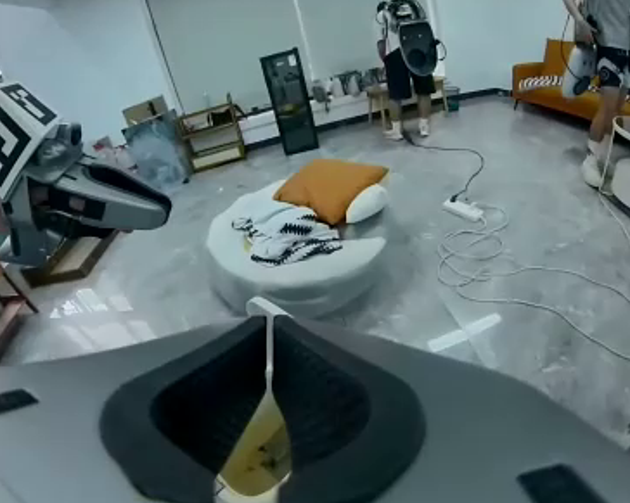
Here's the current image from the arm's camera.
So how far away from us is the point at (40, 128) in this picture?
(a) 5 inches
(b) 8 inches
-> a
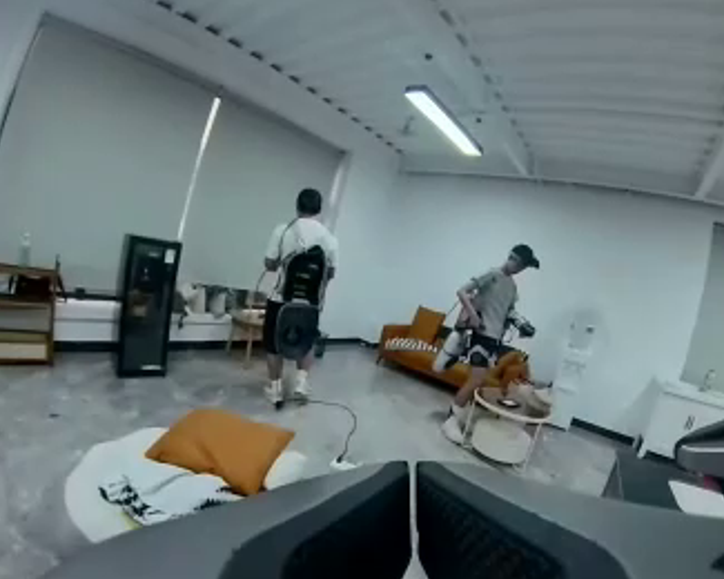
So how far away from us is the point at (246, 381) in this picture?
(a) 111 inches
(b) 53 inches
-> a
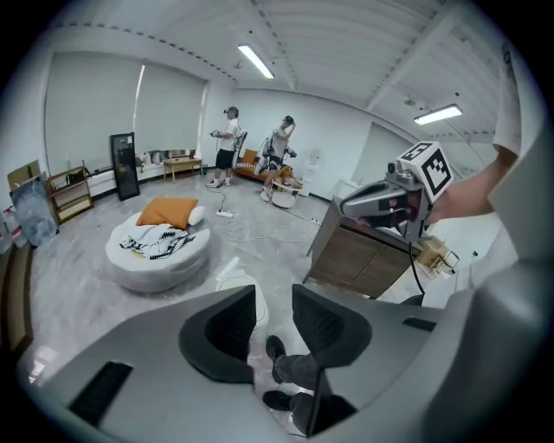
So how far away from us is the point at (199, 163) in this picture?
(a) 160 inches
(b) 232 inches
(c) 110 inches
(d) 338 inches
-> c
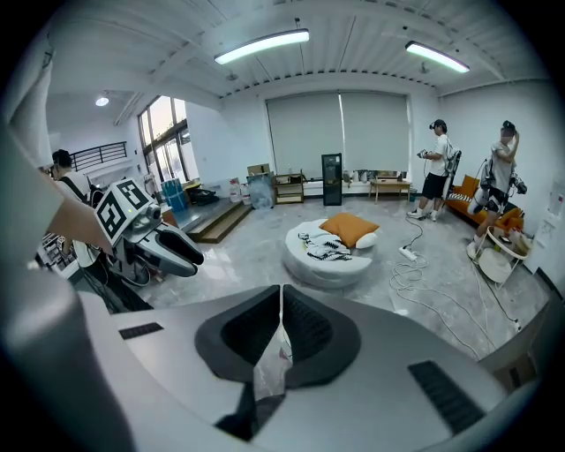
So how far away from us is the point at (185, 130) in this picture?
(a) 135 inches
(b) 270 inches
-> a
